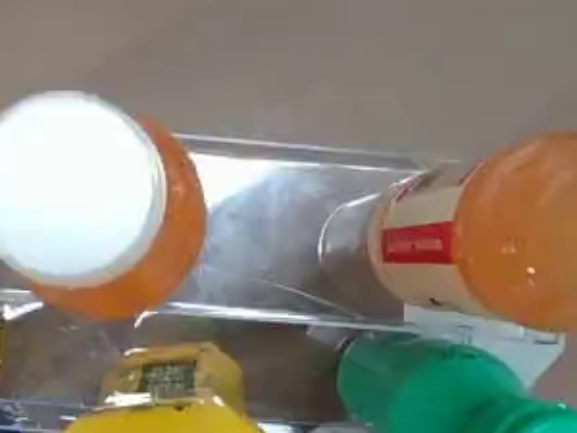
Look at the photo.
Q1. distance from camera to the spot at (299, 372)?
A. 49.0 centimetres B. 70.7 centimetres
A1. A. 49.0 centimetres

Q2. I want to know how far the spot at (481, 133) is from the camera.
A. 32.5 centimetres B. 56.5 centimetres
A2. B. 56.5 centimetres

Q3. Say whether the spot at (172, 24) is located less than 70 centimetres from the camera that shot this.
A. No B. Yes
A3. B. Yes

